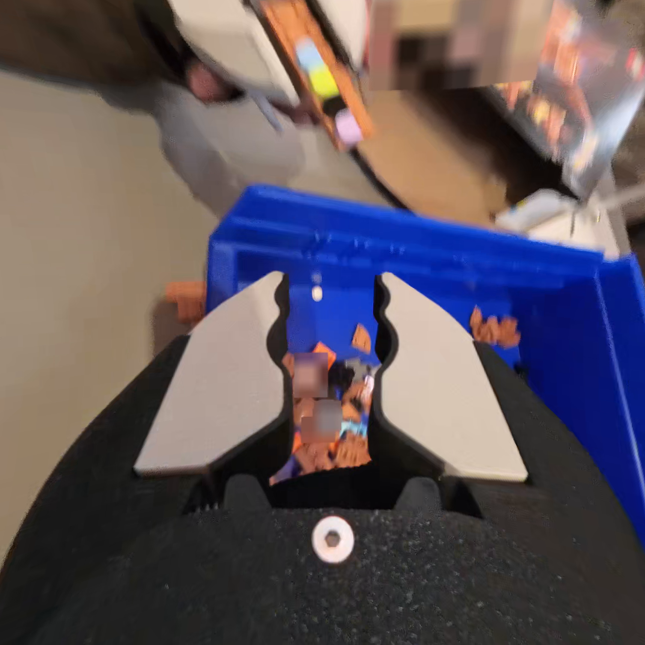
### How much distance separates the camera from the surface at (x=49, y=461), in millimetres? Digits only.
240

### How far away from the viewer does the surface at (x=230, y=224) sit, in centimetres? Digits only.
17

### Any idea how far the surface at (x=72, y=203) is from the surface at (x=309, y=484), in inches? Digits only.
11

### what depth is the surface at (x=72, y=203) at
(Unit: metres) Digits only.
0.27

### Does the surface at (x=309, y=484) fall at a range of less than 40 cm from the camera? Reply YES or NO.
YES

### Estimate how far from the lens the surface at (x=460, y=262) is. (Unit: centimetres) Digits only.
22

